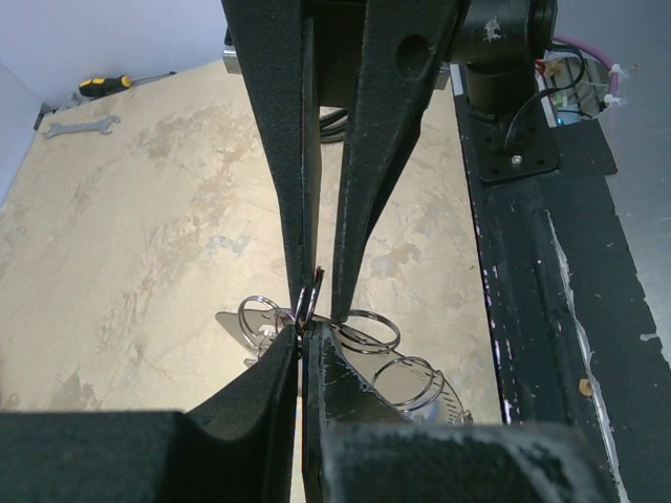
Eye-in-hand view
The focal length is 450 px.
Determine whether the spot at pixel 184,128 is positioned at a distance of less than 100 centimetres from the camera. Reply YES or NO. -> YES
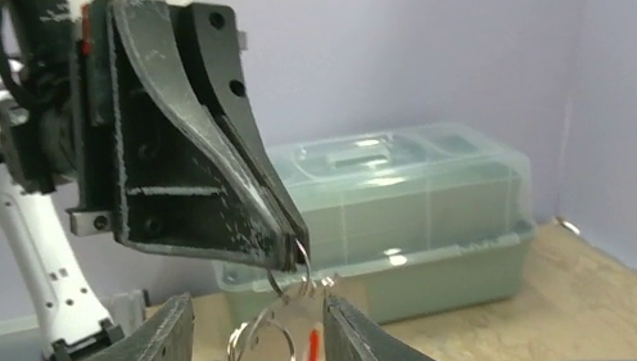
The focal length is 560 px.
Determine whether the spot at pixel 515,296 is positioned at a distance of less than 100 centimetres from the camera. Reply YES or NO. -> YES
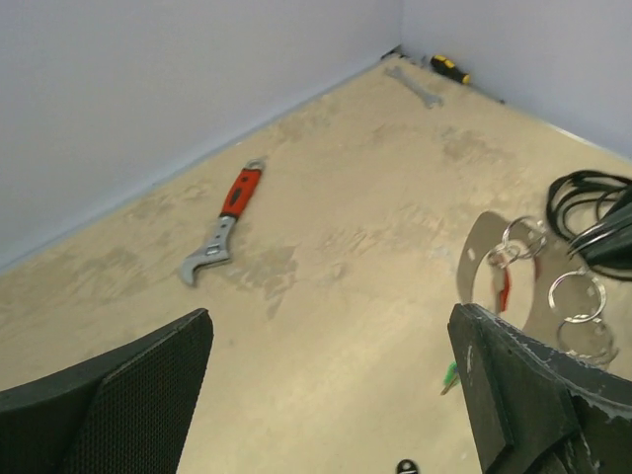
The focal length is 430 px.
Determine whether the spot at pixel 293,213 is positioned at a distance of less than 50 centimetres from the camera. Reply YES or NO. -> NO
